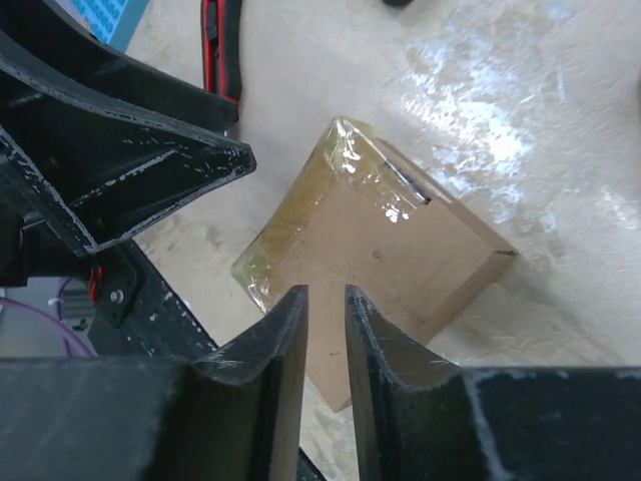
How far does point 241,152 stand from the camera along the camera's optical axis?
0.599 feet

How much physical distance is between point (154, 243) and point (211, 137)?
0.817 ft

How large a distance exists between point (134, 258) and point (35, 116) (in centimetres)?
28.0

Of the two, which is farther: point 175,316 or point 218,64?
point 175,316

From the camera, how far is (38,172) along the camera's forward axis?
14.3 cm

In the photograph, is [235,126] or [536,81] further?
[235,126]

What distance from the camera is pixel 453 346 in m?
0.223

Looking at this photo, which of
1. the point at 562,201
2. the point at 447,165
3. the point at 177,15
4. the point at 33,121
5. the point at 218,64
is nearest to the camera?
the point at 33,121

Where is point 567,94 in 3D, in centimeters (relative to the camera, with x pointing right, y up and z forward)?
(12.1, 7.7, 19.7)

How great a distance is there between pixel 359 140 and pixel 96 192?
12.1 cm

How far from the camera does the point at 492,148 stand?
0.216m

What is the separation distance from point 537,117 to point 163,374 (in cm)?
22.5

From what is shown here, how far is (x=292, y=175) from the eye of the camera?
0.966 ft

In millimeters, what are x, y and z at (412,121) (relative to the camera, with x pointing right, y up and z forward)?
(52, 77, 244)

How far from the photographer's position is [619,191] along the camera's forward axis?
183mm

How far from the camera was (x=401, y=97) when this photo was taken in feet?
0.815

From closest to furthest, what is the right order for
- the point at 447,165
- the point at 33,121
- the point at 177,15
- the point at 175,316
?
the point at 33,121 → the point at 447,165 → the point at 175,316 → the point at 177,15

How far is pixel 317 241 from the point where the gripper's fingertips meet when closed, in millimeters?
62

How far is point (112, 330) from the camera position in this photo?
41.0cm

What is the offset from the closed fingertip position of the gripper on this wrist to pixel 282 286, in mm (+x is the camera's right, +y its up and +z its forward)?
(-23, -4, 66)

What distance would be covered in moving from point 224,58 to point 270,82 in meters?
0.047

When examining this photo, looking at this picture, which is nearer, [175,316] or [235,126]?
[235,126]

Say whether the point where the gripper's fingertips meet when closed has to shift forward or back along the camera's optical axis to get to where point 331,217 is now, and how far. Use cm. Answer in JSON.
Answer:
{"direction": "forward", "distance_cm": 5.4}

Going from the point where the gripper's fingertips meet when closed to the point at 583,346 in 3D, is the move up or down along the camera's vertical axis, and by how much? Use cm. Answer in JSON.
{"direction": "down", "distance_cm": 3.0}

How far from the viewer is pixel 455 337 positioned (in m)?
0.222

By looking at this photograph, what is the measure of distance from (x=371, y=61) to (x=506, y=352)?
0.199 metres

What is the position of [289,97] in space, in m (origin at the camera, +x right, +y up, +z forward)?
(-0.029, 0.114, 0.300)
